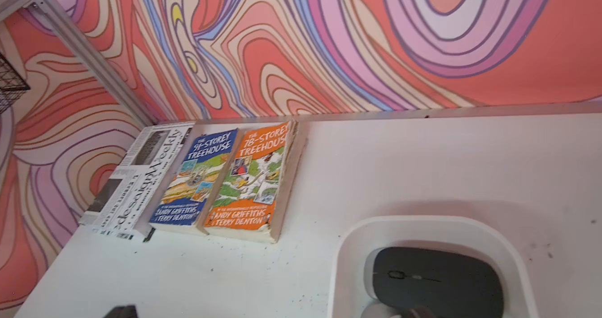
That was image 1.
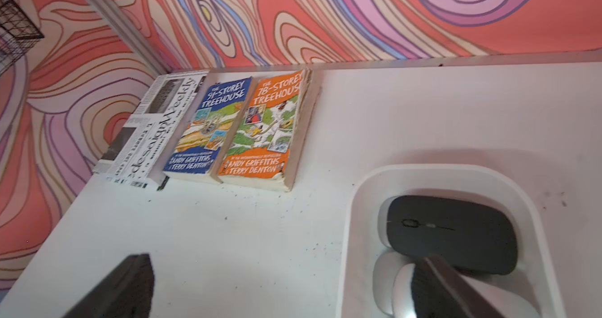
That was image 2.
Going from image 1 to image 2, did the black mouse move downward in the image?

no

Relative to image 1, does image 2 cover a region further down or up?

down

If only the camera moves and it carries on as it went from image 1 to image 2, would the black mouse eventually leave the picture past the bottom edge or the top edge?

the top edge

